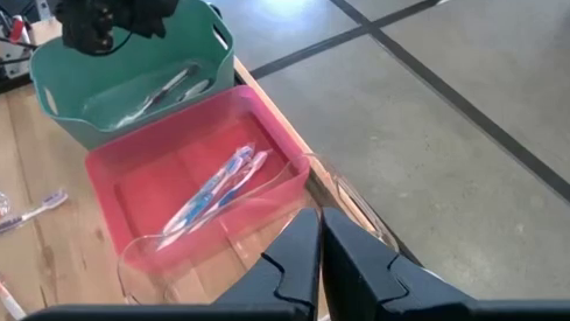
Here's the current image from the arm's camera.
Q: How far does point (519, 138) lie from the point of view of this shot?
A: I'd say 161.5 centimetres.
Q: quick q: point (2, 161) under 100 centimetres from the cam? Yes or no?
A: yes
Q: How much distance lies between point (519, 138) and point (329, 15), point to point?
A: 119.0 centimetres or so.
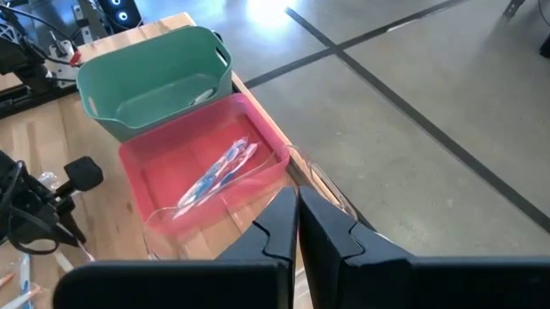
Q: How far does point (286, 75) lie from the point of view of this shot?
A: I'd say 194.6 centimetres.
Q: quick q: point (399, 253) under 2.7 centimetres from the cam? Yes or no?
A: no
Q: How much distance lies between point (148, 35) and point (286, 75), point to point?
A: 123.7 centimetres or so.
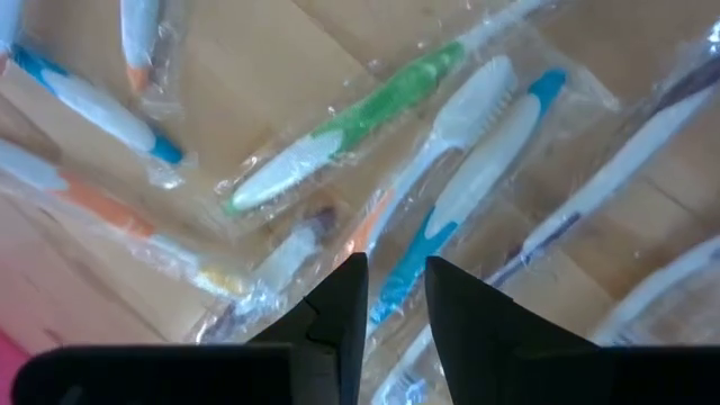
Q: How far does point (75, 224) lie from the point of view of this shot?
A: I'd say 19.8 centimetres.
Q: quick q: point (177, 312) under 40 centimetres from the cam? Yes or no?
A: yes
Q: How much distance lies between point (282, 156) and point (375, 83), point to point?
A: 4.7 centimetres or so.
